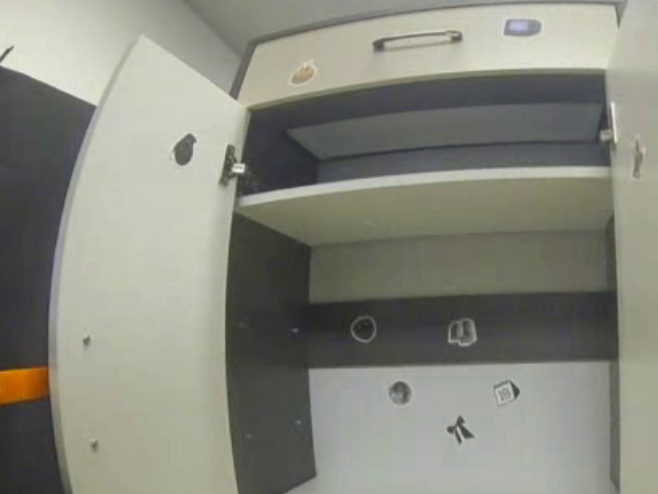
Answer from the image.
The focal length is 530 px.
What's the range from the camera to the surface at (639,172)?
37.5 centimetres
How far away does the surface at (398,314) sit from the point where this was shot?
83.9 centimetres
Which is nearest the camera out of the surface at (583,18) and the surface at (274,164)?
the surface at (583,18)
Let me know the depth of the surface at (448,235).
84.3 centimetres
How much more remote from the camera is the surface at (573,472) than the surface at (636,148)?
26.8 centimetres
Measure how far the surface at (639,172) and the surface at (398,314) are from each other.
52.6 centimetres
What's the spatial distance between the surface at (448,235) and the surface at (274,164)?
31.4 centimetres
